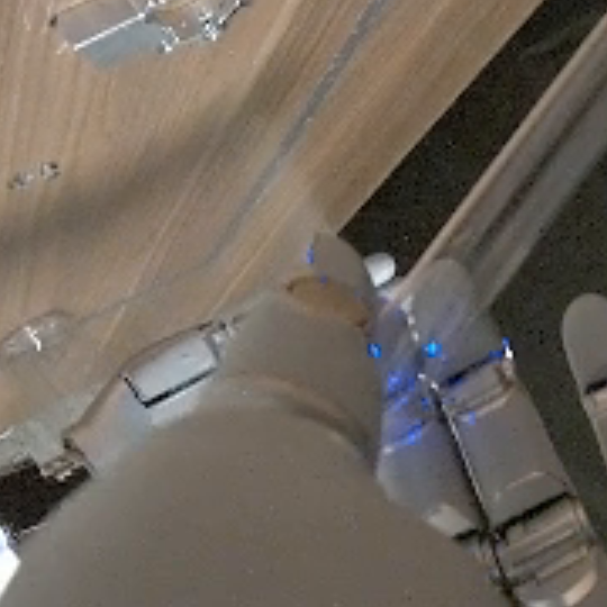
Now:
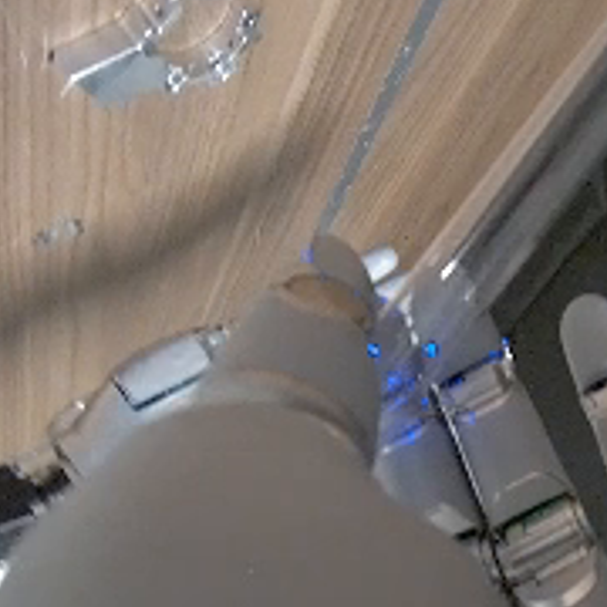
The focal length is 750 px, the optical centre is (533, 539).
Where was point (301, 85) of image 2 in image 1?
[278, 33]
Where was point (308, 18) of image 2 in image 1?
out of view
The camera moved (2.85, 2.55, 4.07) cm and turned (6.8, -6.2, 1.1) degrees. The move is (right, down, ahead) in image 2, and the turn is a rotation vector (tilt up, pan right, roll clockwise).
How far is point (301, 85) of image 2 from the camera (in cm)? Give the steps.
Match in image 1: (278, 33)
Lens distortion: small, but non-square pixels can throw off triangulation
Depth by eye ≈ 40.3 cm
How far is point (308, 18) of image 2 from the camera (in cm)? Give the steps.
Match in image 1: out of view, so can't triangulate
Depth by eye ≈ 36.1 cm
